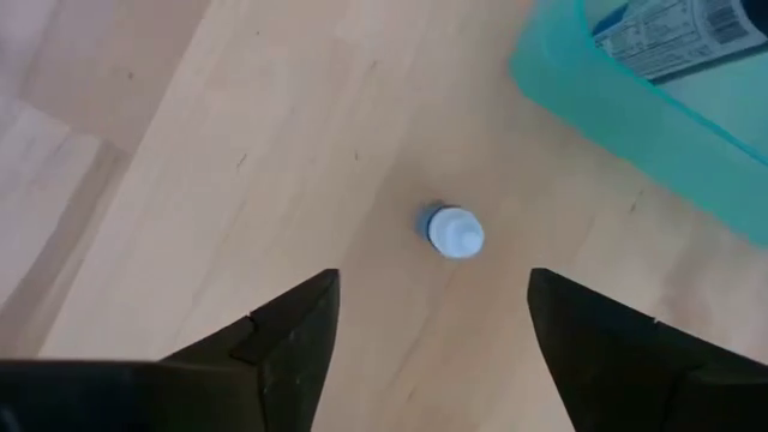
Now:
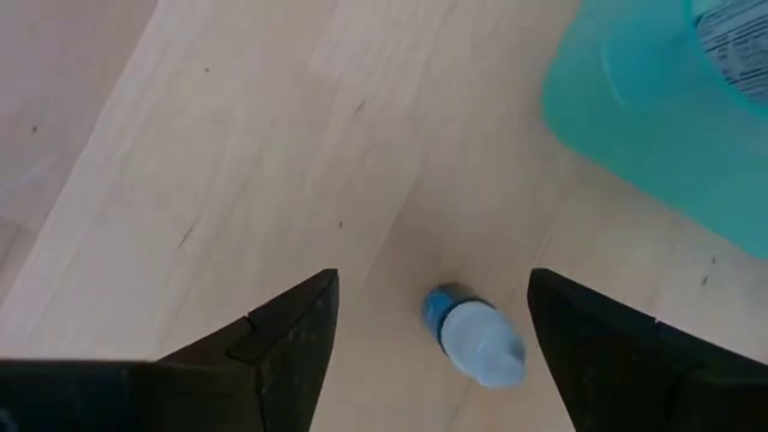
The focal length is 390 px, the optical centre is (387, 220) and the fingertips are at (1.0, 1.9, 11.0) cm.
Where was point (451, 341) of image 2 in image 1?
[435, 234]
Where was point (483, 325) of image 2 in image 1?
[455, 222]
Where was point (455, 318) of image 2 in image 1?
[437, 219]
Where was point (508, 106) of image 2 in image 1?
[483, 68]
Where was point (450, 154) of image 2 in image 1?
[437, 104]
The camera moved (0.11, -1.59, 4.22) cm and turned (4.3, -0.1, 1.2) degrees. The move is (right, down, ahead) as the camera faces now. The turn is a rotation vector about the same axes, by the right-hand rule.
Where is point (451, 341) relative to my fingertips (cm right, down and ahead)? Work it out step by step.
In image 1: (435, 234)
Lens distortion: small
Without the rotation = (435, 234) rotated by (-4.3, 0.1, -1.2) degrees = (437, 262)
Disparity in y = 262 - 341 = -79 px
Pixels from centre = 262 - 220 = 42 px
Depth = (focal length * move down - pixels from centre * move ahead) / disparity = (390 * (-1.59) - 42 * 4.22) / (-79) = (-620.1 - 177.24) / (-79) = -797.34 / (-79) = 10.1 cm
Right of the camera = (x - centre x) * depth / focal length = (451 - 387) * 10.1 / 390 = 1.7 cm
Down from the camera = (y - centre y) * depth / focal length = (341 - 220) * 10.1 / 390 = 3.1 cm
Offset = (right, down, depth) - fingertips = (1.7, 3.1, 10.1) - (1.0, 1.9, 11.0) = (0.7, 1.2, -0.9) cm
Between the fingers? yes
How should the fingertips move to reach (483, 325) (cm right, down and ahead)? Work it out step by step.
In image 1: (455, 222)
Lens distortion: small
Without the rotation = (455, 222) rotated by (-4.3, 0.1, -1.2) degrees = (456, 250)
Disparity in y = 250 - 325 = -75 px
Pixels from centre = 250 - 220 = 30 px
Depth = (focal length * move down - pixels from centre * move ahead) / disparity = (390 * (-1.59) - 30 * 4.22) / (-75) = (-620.1 - 126.6) / (-75) = -746.7 / (-75) = 10.0 cm
Right of the camera = (x - centre x) * depth / focal length = (483 - 387) * 10.0 / 390 = 2.5 cm
Down from the camera = (y - centre y) * depth / focal length = (325 - 220) * 10.0 / 390 = 2.7 cm
Offset = (right, down, depth) - fingertips = (2.5, 2.7, 10.0) - (1.0, 1.9, 11.0) = (1.5, 0.8, -1.0) cm
Between the fingers? yes
